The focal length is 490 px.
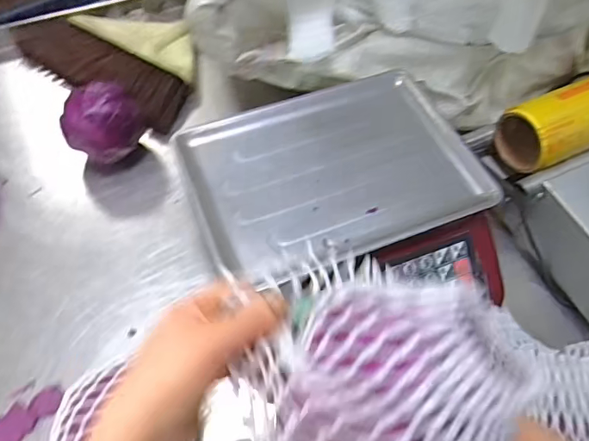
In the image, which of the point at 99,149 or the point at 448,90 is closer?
the point at 99,149

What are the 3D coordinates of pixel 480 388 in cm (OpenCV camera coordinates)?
(8.1, 7.3, 21.3)

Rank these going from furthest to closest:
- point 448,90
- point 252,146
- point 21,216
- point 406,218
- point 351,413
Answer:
point 448,90, point 21,216, point 252,146, point 406,218, point 351,413

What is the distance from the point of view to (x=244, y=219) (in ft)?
1.83

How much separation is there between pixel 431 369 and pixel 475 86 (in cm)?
65.1

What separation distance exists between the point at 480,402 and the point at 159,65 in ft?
2.42

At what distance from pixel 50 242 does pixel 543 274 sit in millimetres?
652

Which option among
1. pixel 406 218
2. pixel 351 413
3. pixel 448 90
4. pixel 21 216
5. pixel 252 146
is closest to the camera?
pixel 351 413

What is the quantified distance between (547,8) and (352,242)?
1.512 ft

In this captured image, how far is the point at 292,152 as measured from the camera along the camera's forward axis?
0.60 metres

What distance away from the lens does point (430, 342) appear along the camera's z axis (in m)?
0.23

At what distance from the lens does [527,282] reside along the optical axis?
2.170ft

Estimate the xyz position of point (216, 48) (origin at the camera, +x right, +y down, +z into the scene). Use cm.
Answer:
(-10.5, -23.1, 66.0)

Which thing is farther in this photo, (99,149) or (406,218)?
(99,149)

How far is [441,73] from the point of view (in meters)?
0.77

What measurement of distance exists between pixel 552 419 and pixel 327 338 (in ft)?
0.80

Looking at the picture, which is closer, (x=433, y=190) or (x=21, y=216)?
(x=433, y=190)

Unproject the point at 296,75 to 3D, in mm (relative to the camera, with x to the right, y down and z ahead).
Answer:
(3, -222, 750)

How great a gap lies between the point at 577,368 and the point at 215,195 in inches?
15.32

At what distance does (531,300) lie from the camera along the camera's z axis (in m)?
0.66

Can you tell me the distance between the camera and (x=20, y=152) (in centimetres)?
73.5

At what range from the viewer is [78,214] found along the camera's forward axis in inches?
26.81

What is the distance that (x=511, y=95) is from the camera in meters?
0.72
